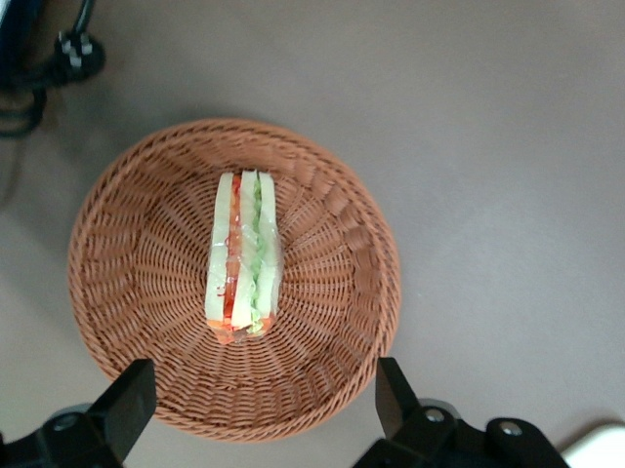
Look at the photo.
Prompt: What would the coordinates of the sandwich be in the camera's reference frame (x right, y up, z backward), in m?
Response: -0.052, -0.013, -0.279

